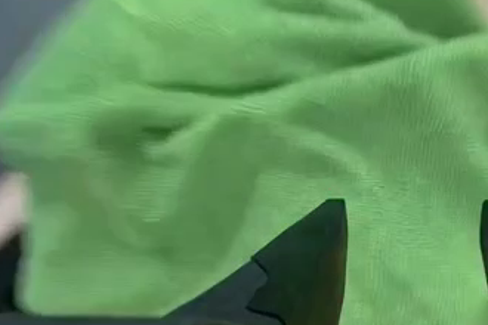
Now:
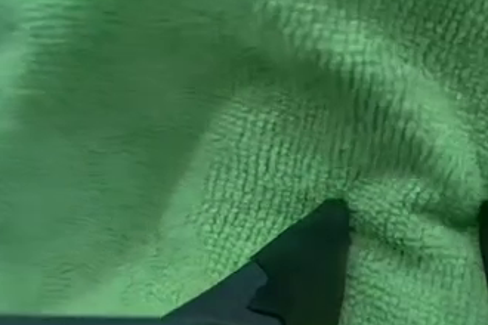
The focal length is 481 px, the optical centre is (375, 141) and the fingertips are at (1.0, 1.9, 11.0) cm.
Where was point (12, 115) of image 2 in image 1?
[175, 198]
